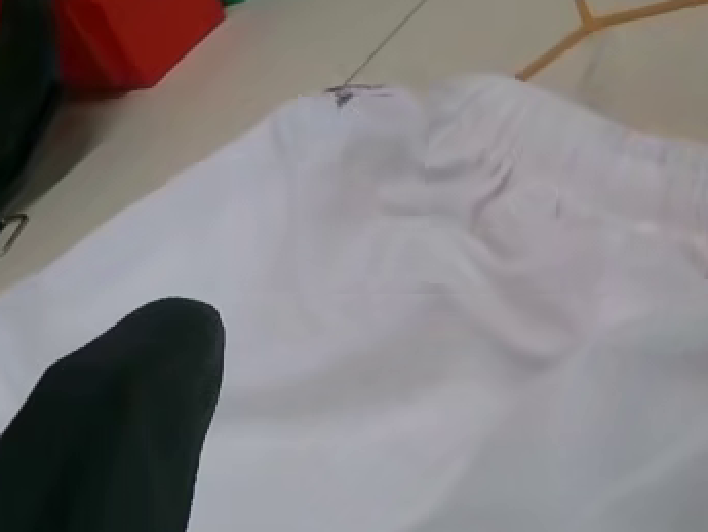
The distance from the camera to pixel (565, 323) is 228 millimetres.
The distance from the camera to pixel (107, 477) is 71 millimetres.
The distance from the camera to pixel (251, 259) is 315 millimetres.
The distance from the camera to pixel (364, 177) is 322 millimetres.
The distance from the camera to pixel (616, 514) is 178 millimetres.
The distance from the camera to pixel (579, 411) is 204 millimetres.
